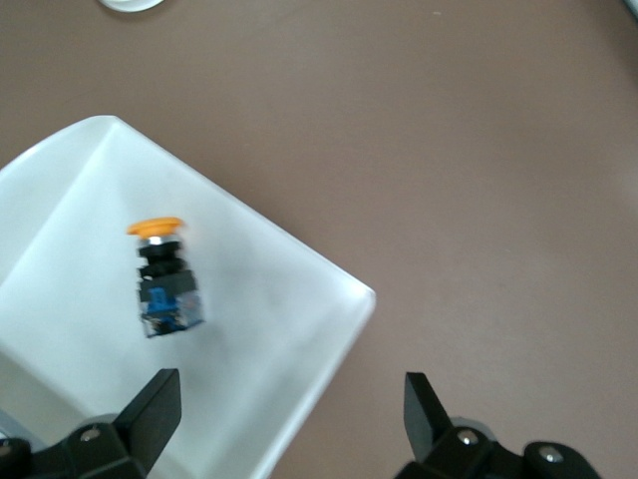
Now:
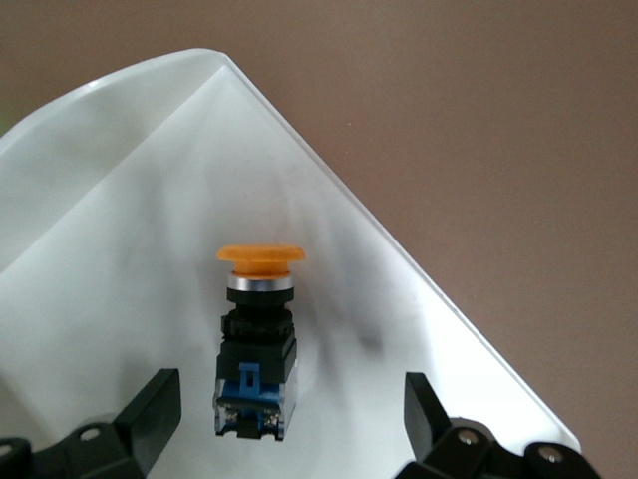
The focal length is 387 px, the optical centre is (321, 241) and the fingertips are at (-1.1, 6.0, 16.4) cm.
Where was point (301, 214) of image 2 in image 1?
[183, 201]
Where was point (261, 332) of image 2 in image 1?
[161, 269]
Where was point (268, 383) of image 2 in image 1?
[170, 297]
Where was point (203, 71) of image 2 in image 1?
[101, 129]
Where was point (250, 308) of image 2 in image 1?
[153, 257]
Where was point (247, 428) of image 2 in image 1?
[165, 329]
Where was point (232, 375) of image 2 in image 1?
[149, 298]
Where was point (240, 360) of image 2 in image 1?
[150, 288]
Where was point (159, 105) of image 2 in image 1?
[78, 157]
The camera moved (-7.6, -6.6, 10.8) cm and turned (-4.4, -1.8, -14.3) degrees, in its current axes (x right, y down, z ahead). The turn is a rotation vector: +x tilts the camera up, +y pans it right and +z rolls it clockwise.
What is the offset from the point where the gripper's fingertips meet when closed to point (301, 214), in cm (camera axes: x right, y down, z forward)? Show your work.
In image 1: (183, 201)
Lens distortion: small
Corrected for the turn = (183, 201) rotated by (4.4, 1.8, 14.3) degrees = (212, 140)
Parallax in x = 212 - 301 = -89 px
Pixels from centre = 212 - 321 = -109 px
Depth = (focal length * move right - pixels from centre * move ahead) / parallax = (387 * (-7.6) - (-109) * 10.8) / (-89) = (-2941.2 - (-1177.2)) / (-89) = -1764 / (-89) = 19.8 cm
Right of the camera = (x - centre x) * depth / focal length = (301 - 321) * 19.8 / 387 = -1.0 cm
Down from the camera = (y - centre y) * depth / focal length = (214 - 241) * 19.8 / 387 = -1.4 cm
Offset = (right, down, depth) - fingertips = (-1.0, -1.4, 19.8) - (-1.1, 6.0, 16.4) = (0.1, -7.4, 3.4) cm
Between the fingers? no
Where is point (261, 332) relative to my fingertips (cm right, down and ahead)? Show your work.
In image 1: (161, 269)
Lens distortion: small
Corrected for the turn = (161, 269) rotated by (4.4, 1.8, 14.3) degrees = (176, 201)
Parallax in y = 201 - 332 = -131 px
Pixels from centre = 201 - 241 = -40 px
Depth = (focal length * move down - pixels from centre * move ahead) / parallax = (387 * (-6.6) - (-40) * 10.8) / (-131) = (-2554.2 - (-432)) / (-131) = -2122.2 / (-131) = 16.2 cm
Right of the camera = (x - centre x) * depth / focal length = (261 - 321) * 16.2 / 387 = -2.5 cm
Down from the camera = (y - centre y) * depth / focal length = (332 - 241) * 16.2 / 387 = 3.8 cm
Offset = (right, down, depth) - fingertips = (-2.5, 3.8, 16.2) - (-1.1, 6.0, 16.4) = (-1.4, -2.2, -0.2) cm
Between the fingers? no
